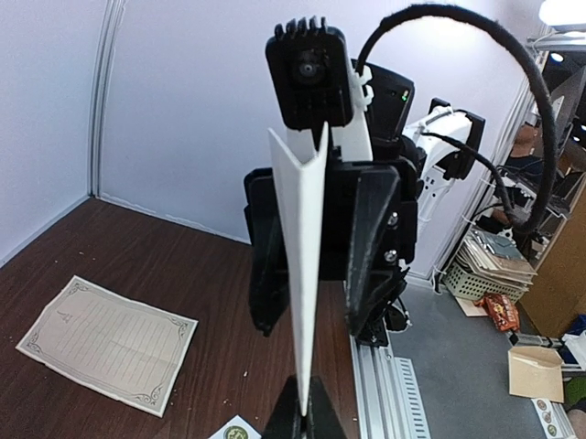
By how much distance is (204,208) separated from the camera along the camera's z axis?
2.533 ft

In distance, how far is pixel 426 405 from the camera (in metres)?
0.455

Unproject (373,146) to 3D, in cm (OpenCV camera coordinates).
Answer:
(5.5, -6.2, 22.5)

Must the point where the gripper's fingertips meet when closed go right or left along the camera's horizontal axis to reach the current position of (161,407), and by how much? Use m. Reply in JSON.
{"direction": "left", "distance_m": 0.188}

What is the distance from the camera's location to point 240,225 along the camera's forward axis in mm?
784

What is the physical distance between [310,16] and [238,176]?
1.359 ft

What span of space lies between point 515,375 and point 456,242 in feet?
1.280

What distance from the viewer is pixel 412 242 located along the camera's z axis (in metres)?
0.181

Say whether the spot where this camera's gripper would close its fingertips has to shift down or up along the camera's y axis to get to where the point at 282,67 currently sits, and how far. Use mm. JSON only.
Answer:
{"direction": "up", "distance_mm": 126}

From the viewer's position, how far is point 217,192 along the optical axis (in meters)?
0.750

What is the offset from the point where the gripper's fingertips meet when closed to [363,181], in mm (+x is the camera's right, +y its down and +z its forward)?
(29, -76, 56)

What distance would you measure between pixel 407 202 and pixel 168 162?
0.693 metres

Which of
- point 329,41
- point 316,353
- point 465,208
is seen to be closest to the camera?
point 329,41

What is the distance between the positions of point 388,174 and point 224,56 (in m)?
0.620

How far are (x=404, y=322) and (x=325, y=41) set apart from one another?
63.6cm

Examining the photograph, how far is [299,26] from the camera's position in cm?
11.8

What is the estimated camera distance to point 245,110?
659 millimetres

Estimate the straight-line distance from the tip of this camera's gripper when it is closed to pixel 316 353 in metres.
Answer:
0.450

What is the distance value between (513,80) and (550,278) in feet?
8.422

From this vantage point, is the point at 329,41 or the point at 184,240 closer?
the point at 329,41

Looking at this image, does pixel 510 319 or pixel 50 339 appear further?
pixel 510 319

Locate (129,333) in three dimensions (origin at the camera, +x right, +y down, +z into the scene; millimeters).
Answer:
(-273, 166, 420)

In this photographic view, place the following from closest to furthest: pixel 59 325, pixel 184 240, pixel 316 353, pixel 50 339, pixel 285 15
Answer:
pixel 50 339, pixel 59 325, pixel 316 353, pixel 285 15, pixel 184 240

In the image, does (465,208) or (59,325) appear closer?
(59,325)

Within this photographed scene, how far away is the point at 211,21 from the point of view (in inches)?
22.34

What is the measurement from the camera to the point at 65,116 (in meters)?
0.538

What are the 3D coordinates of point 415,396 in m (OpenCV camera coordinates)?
(0.203, 0.299, 0.470)
